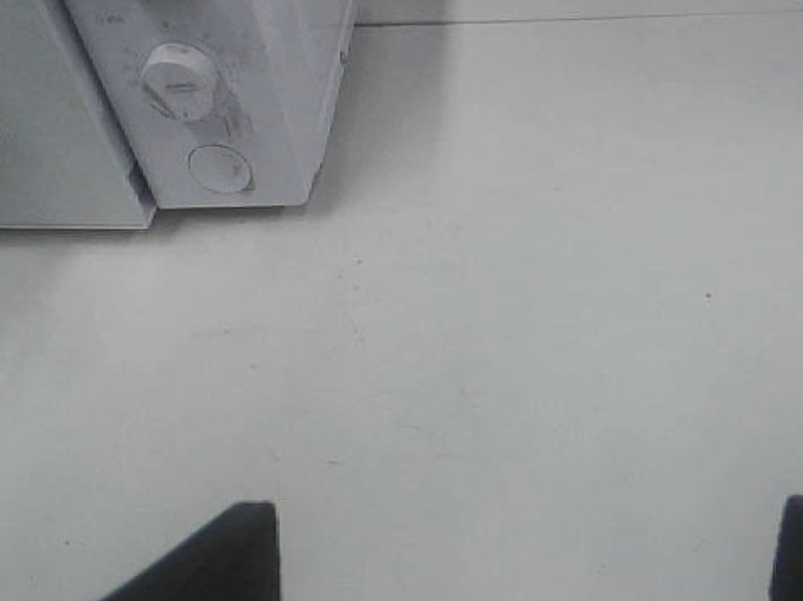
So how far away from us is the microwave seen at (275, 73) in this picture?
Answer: 455 mm.
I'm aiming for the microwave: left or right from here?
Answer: Left.
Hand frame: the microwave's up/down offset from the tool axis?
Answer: 44 mm up.
